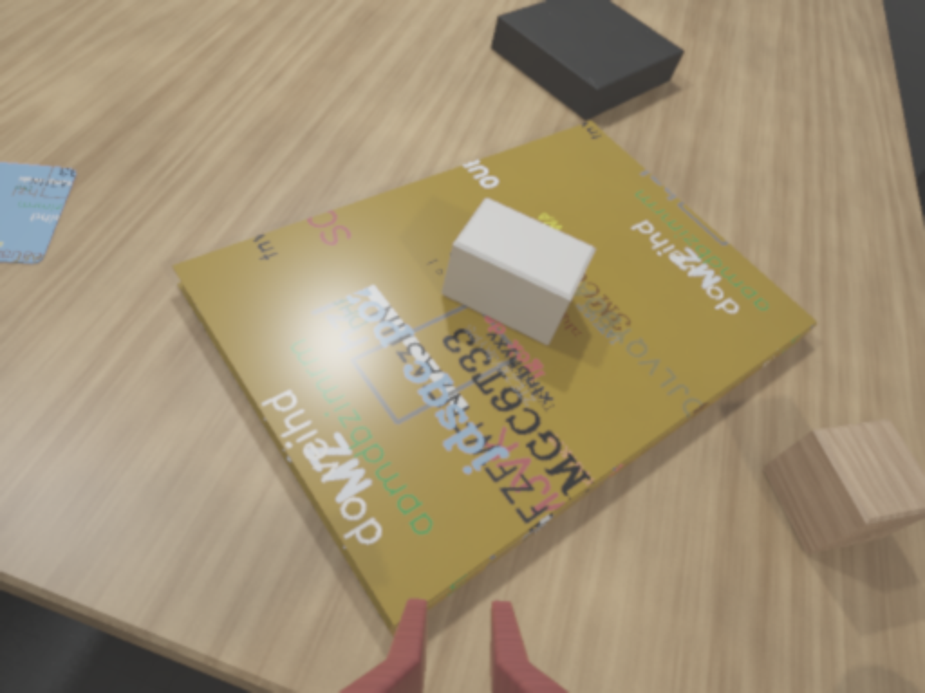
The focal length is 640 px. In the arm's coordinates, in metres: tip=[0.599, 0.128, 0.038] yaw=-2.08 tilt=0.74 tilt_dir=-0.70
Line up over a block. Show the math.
Block: at (515, 269)
Spot straight below the gripper: (425, 672)
Offset right in the image ≈ 0.020 m
Offset up in the image ≈ 0.126 m
Image right, in the arm's axes = (cos(yaw), sin(yaw)) = (cos(-2.08), sin(-2.08)) = (-0.487, -0.873)
Image up, in the arm's axes = (-sin(yaw), cos(yaw)) = (0.873, -0.487)
Move = offset right × image right + offset up × image up = 0.020 × (-0.487, -0.873) + 0.126 × (0.873, -0.487) = (0.100, -0.079) m
Target = tip + move = (0.599, 0.128) + (0.100, -0.079) = (0.699, 0.049) m
Distance to move = √(0.100² + (-0.079)²) = 0.127 m
Lined up to begin with (within 0.02 m)? 0.127 ≥ 0.02, so no
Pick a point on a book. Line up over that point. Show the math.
Book: at (463, 390)
Spot straight below the gripper: (425, 672)
Offset right in the image ≈ 0.007 m
Offset up in the image ≈ 0.091 m
Image right, in the arm's axes = (cos(yaw), sin(yaw)) = (cos(-2.08), sin(-2.08)) = (-0.487, -0.873)
Image up, in the arm's axes = (-sin(yaw), cos(yaw)) = (0.873, -0.487)
Move = offset right × image right + offset up × image up = 0.007 × (-0.487, -0.873) + 0.091 × (0.873, -0.487) = (0.076, -0.050) m
Target = tip + move = (0.599, 0.128) + (0.076, -0.050) = (0.675, 0.078) m
Distance to move = √(0.076² + (-0.050)²) = 0.091 m
Lined up to begin with (within 0.02 m)? 0.091 ≥ 0.02, so no
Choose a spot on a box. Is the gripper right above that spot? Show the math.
Box: at (586, 53)
Spot straight below the gripper: (425, 672)
Offset right in the image ≈ 0.074 m
Offset up in the image ≈ 0.319 m
Image right, in the arm's axes = (cos(yaw), sin(yaw)) = (cos(-2.08), sin(-2.08)) = (-0.487, -0.873)
Image up, in the arm's axes = (-sin(yaw), cos(yaw)) = (0.873, -0.487)
Move = offset right × image right + offset up × image up = 0.074 × (-0.487, -0.873) + 0.319 × (0.873, -0.487) = (0.242, -0.220) m
Target = tip + move = (0.599, 0.128) + (0.242, -0.220) = (0.841, -0.092) m
Distance to move = √(0.242² + (-0.220)²) = 0.327 m
Lined up (within 0.02 m)? 0.327 ≥ 0.02, so no
